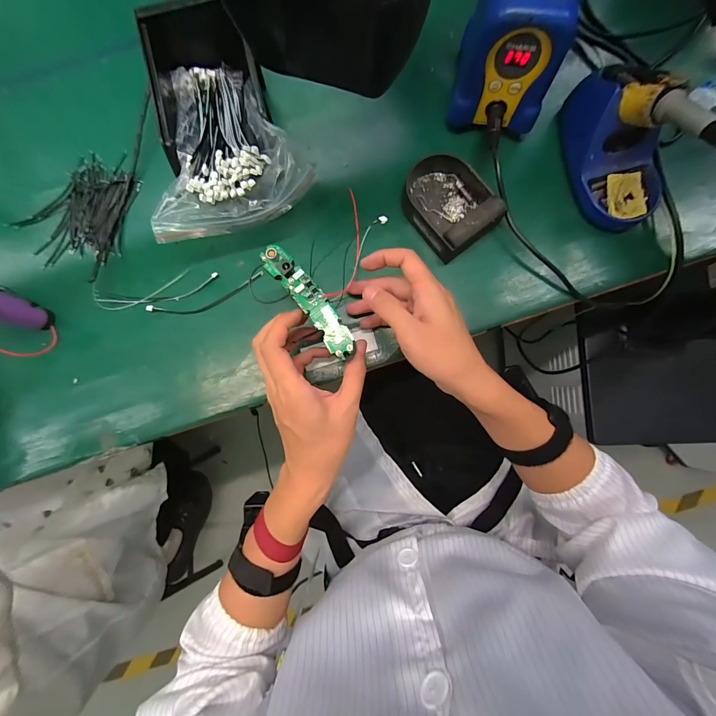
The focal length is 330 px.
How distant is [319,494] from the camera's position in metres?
0.30

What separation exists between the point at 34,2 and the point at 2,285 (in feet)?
1.24

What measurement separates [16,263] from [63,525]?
0.41 m

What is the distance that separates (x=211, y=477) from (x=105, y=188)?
95.6 centimetres

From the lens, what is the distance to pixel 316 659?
0.25 meters

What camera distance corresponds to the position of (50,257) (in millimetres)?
393

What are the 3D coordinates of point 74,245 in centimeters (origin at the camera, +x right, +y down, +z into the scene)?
(-32.9, -13.0, 38.7)

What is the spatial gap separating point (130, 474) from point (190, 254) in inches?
18.50

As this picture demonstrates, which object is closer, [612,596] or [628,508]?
[612,596]

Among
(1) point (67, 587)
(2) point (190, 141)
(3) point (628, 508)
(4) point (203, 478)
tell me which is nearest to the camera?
(3) point (628, 508)

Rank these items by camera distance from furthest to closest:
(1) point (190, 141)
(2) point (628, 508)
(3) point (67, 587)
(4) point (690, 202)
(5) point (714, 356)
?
(5) point (714, 356), (3) point (67, 587), (4) point (690, 202), (1) point (190, 141), (2) point (628, 508)

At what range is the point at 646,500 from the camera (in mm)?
312

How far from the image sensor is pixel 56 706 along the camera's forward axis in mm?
509

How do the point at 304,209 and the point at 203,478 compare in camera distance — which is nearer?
the point at 304,209

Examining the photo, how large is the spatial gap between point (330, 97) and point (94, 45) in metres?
0.31

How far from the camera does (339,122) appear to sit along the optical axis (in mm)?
404

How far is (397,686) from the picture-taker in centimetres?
21.5

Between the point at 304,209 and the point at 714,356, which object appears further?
the point at 714,356

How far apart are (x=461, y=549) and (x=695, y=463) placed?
1162mm

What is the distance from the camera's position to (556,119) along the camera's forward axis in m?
0.40

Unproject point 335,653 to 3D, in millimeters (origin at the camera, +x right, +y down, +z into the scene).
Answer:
(-17, 224, 253)

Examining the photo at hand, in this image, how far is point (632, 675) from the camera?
0.580 ft

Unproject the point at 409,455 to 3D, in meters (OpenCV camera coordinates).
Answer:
(0.070, 0.132, 0.451)
